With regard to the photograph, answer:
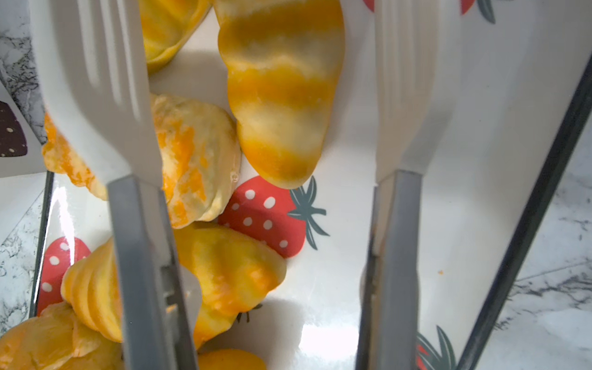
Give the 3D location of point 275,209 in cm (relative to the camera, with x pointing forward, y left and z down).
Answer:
(17.6, 1.2, 1.3)

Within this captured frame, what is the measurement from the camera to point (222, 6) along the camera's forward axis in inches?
5.28

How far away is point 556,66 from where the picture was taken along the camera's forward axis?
127 millimetres

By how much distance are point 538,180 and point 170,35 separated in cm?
18.1

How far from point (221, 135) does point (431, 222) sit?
0.354 ft

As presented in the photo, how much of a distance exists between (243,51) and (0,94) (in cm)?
21.6

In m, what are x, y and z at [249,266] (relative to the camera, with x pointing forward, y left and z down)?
(0.159, 0.024, 0.038)

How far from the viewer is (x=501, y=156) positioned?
0.460 ft

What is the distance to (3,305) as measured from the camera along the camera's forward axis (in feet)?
0.867

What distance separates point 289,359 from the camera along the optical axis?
18.6cm

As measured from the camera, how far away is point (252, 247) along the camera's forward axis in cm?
16.4

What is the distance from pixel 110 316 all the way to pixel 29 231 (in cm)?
14.8

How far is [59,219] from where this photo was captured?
214mm

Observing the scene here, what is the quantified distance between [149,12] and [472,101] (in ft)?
0.508

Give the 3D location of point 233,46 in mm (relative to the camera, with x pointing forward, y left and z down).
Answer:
(134, 27, -56)

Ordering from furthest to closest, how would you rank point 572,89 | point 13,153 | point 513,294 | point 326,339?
point 13,153 > point 326,339 > point 513,294 > point 572,89

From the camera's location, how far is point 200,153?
0.138 metres

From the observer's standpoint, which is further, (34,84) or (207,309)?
(34,84)

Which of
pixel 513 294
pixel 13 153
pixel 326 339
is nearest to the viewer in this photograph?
pixel 513 294

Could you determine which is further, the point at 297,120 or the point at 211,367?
the point at 211,367

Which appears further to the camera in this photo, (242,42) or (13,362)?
(13,362)

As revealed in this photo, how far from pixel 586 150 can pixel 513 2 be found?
0.215ft

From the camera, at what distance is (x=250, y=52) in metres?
0.131
